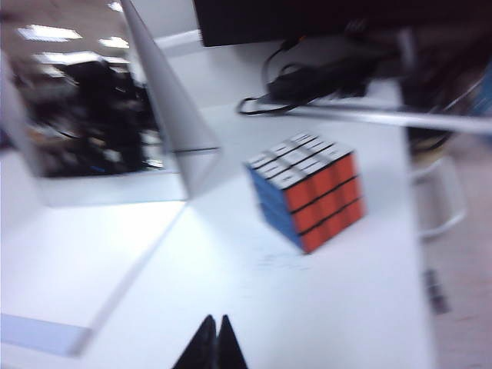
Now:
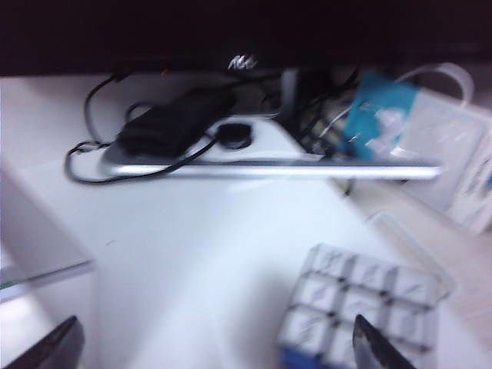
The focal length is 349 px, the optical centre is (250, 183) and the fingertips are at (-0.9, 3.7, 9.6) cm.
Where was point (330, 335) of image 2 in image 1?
[268, 162]
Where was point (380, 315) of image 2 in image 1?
[300, 160]
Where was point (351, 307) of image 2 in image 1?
[290, 155]
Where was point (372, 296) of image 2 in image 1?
[307, 153]
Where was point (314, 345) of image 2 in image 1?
[257, 165]
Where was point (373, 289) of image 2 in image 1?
[312, 150]
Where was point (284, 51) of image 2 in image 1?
[388, 15]
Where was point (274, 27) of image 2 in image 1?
out of view
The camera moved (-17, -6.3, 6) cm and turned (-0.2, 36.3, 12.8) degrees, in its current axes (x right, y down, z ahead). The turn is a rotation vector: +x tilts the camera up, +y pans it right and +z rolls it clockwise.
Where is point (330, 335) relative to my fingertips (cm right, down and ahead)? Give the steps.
In image 1: (268, 162)
Lens distortion: small
Corrected for the turn = (268, 162) rotated by (0.2, -36.3, -12.8) degrees = (16, 181)
Disparity in x = 16 − 330 = -314 px
Pixels from centre = 16 − 250 = -234 px
Depth = (focal length × move right − pixels from centre × move ahead) ÷ disparity = (349 × (-17) − (-234) × 6) ÷ (-314) = (-5933 − (-1404)) ÷ (-314) = -4529 ÷ (-314) = 14.4 cm
Right of the camera = (x − centre x) × depth ÷ focal length = (330 − 250) × 14.4 ÷ 349 = 3.3 cm
Down from the camera = (y − centre y) × depth ÷ focal length = (335 − 183) × 14.4 ÷ 349 = 6.3 cm
From the fingertips = (right, down, depth) − fingertips = (3.3, 6.3, 14.4) − (-0.9, 3.7, 9.6) = (4.2, 2.6, 4.8) cm
Would closing now pinch that exact spot? no
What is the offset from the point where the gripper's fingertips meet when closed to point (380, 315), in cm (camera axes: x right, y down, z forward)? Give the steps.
In image 1: (300, 160)
Lens distortion: small
Corrected for the turn = (300, 160) rotated by (0.2, -36.3, -12.8) degrees = (57, 171)
Disparity in x = 57 − 380 = -323 px
Pixels from centre = 57 − 250 = -193 px
Depth = (focal length × move right − pixels from centre × move ahead) ÷ disparity = (349 × (-17) − (-193) × 6) ÷ (-323) = (-5933 − (-1158)) ÷ (-323) = -4775 ÷ (-323) = 14.8 cm
Right of the camera = (x − centre x) × depth ÷ focal length = (380 − 250) × 14.8 ÷ 349 = 5.5 cm
Down from the camera = (y − centre y) × depth ÷ focal length = (315 − 183) × 14.8 ÷ 349 = 5.6 cm
From the fingertips = (right, down, depth) − fingertips = (5.5, 5.6, 14.8) − (-0.9, 3.7, 9.6) = (6.4, 1.9, 5.2) cm
Would closing now pinch that exact spot? no
